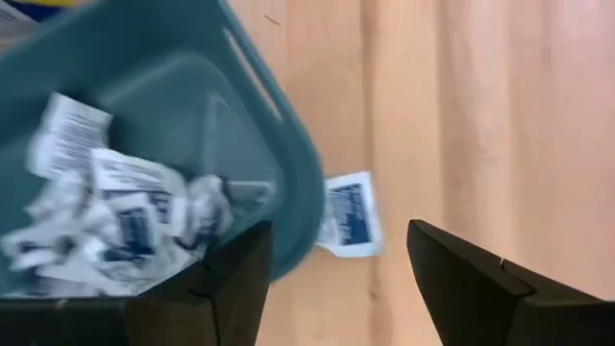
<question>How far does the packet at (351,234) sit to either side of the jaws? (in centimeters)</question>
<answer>Estimate: 1.3 cm right.</answer>
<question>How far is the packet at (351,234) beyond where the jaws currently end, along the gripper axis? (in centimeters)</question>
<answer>6.0 cm in the pointing direction.</answer>
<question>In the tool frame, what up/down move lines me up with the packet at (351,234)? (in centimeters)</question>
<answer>It's 3.7 cm down.</answer>
